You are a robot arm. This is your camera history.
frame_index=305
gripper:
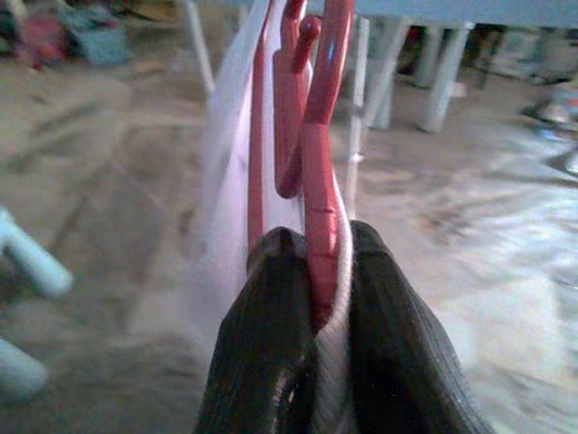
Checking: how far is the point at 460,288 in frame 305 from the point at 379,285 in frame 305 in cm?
Around 100.3 centimetres

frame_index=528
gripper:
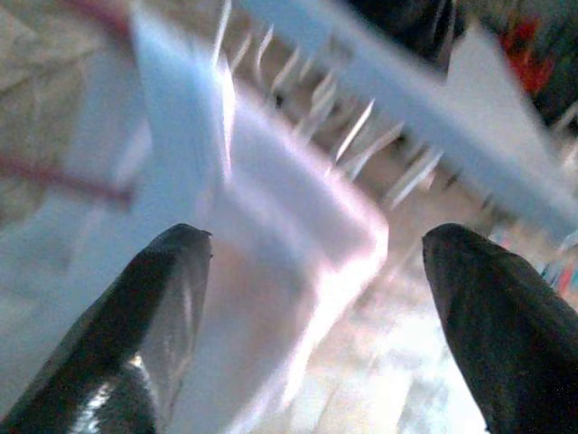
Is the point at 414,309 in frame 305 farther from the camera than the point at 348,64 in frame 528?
No

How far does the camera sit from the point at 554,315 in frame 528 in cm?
Around 6.0 centimetres

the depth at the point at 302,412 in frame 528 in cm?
Around 88.2 centimetres

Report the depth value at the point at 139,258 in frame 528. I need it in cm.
Around 7.4 centimetres

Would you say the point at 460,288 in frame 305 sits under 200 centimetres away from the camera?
Yes

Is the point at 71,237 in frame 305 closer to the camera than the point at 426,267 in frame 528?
No

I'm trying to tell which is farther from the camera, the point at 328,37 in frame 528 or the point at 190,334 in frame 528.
The point at 328,37 in frame 528

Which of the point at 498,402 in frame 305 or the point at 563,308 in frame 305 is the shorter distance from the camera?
The point at 498,402 in frame 305

